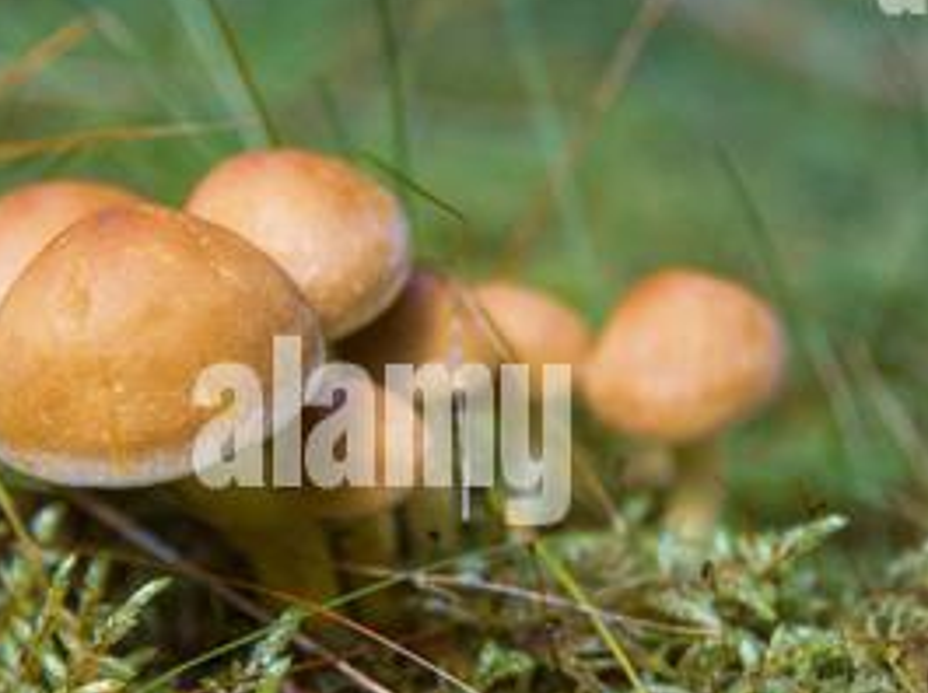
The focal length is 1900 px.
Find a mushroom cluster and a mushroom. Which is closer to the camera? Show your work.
Mushroom cluster: pixel (330, 288), depth: about 23.0 cm
Mushroom: pixel (145, 372), depth: about 20.4 cm
Compare the depths: 20.4 < 23.0
Closer: mushroom
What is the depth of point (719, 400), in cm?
28.1
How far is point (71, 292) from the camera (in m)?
0.205
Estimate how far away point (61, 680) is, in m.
0.216
